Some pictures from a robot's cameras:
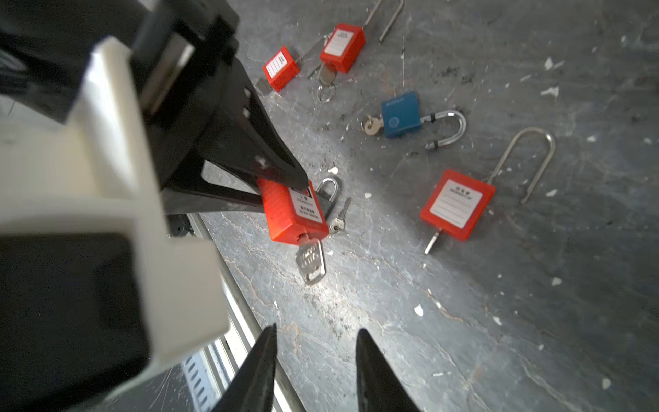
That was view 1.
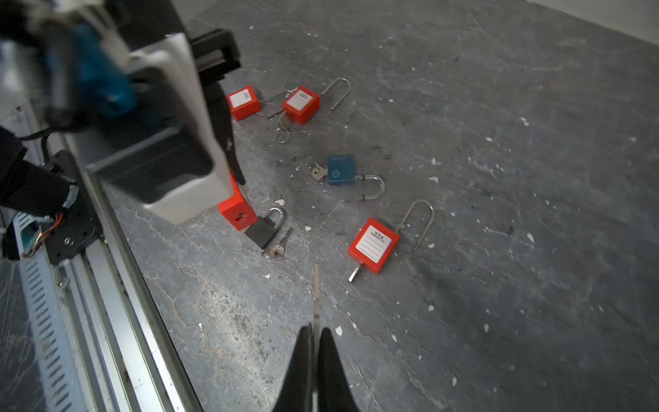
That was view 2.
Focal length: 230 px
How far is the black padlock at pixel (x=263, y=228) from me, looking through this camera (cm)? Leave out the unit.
28.5
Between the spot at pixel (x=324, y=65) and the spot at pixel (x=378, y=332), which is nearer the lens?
spot at pixel (x=378, y=332)
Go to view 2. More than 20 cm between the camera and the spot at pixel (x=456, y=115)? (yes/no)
yes
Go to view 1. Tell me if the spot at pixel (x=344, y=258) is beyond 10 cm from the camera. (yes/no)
yes
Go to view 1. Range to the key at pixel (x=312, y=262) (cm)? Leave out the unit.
26.4
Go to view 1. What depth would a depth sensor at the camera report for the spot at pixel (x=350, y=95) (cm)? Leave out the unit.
28.5
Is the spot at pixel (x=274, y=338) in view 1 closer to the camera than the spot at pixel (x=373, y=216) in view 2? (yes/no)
yes
